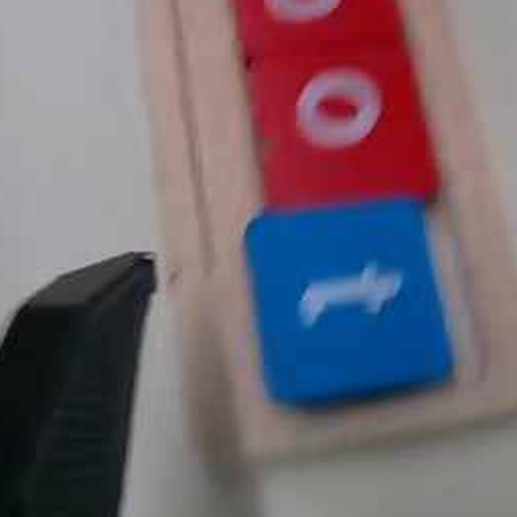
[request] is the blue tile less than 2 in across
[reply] yes
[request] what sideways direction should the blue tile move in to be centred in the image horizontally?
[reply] left
